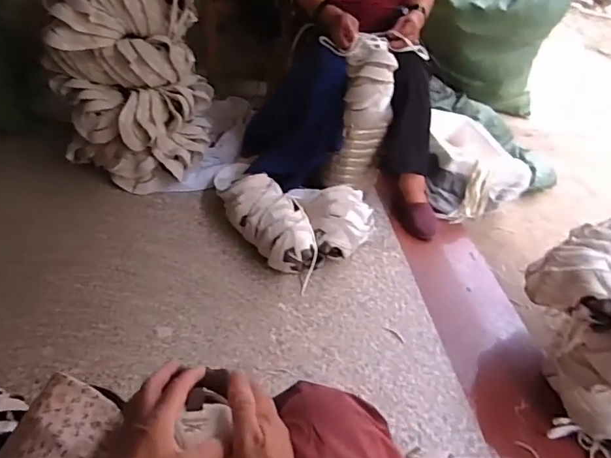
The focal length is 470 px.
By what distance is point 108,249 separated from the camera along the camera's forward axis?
119.2 centimetres

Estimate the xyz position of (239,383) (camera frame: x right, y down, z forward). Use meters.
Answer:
(-0.062, 0.142, 0.441)

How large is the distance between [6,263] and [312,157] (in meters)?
0.97

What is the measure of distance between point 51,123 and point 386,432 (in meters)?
1.34

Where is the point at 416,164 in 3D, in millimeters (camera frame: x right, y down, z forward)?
(320, -192, 1427)

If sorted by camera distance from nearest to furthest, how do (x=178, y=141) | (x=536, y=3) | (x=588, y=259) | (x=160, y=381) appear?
1. (x=160, y=381)
2. (x=588, y=259)
3. (x=178, y=141)
4. (x=536, y=3)

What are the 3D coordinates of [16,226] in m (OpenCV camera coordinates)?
(-0.875, -0.005, 1.339)

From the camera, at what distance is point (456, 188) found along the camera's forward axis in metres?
1.44

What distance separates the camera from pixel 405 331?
1.13 meters

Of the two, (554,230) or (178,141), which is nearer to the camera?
(178,141)

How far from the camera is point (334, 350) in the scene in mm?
1065

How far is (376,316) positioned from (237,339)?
334 mm

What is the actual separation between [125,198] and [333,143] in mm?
630

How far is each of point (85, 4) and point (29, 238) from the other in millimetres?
702

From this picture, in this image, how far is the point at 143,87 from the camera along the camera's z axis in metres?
1.33

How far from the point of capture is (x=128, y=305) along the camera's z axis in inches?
41.93

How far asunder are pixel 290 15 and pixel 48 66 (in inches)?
31.24

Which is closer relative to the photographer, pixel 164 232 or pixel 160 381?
pixel 160 381

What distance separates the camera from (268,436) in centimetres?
41.3

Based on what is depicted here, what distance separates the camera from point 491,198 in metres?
1.48

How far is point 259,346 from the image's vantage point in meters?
1.04

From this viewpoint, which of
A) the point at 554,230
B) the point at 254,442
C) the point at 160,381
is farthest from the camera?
the point at 554,230

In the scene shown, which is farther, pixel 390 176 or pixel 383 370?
pixel 390 176
